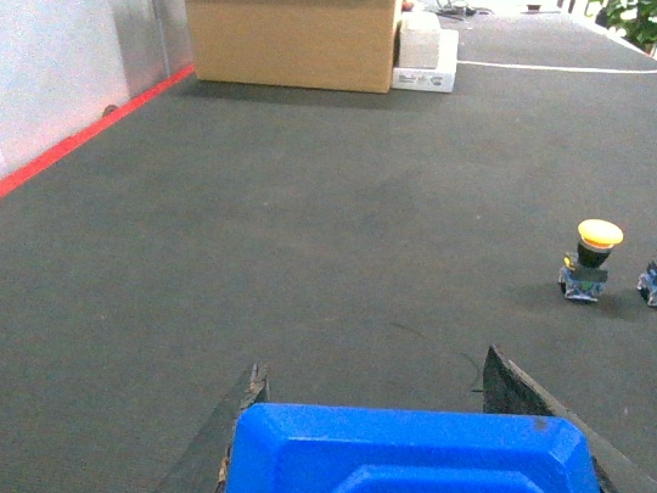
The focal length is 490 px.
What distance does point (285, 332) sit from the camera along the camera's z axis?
0.46 meters

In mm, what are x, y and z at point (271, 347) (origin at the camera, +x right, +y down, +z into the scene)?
(-51, 92, 444)

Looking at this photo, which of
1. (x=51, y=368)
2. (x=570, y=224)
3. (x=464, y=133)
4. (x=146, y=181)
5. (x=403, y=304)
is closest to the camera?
(x=51, y=368)

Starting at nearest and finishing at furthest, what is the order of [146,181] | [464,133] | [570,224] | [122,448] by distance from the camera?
[122,448] < [570,224] < [146,181] < [464,133]

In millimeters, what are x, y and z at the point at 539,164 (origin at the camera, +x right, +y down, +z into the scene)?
(342, -132, 804)

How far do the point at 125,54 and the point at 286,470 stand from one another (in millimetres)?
1160

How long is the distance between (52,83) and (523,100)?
3.055ft

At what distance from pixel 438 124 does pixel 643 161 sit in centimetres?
35.2

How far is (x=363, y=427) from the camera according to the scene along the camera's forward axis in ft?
0.21

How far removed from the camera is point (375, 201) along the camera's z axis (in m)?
0.68

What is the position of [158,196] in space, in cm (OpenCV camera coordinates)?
(-23.8, -7.0, 69.6)

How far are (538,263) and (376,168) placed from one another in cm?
31.0

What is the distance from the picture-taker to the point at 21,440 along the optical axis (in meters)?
0.36

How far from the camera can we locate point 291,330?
0.46 metres

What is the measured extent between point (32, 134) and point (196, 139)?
0.857 ft

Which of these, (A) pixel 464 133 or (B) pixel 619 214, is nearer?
(B) pixel 619 214

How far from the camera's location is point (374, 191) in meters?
0.71

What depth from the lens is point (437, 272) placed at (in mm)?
540

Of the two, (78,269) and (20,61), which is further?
(20,61)

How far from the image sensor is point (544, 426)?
69 millimetres

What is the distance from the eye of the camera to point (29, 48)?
80.6 centimetres

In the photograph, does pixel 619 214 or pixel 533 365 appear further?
pixel 619 214

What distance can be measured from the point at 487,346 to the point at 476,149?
1.634 ft
